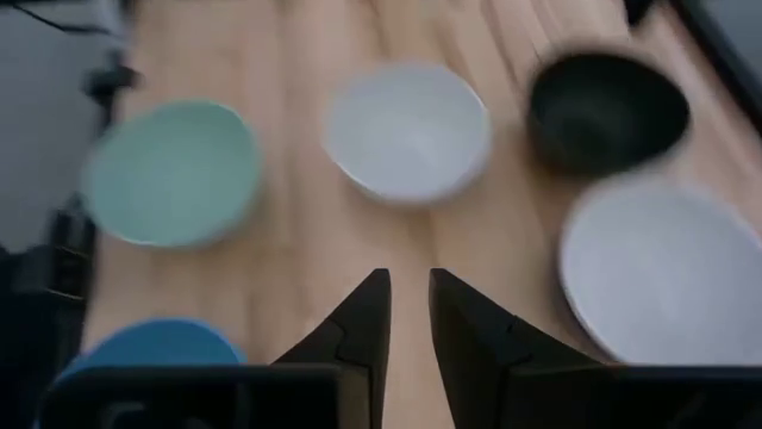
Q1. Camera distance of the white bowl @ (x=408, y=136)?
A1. About 41.3 cm.

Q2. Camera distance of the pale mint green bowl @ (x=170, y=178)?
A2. About 39.1 cm.

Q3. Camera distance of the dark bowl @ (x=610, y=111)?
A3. About 41.4 cm.

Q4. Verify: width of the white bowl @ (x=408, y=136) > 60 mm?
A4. Yes.

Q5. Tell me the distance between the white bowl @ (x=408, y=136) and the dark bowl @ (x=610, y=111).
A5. About 22.0 cm.

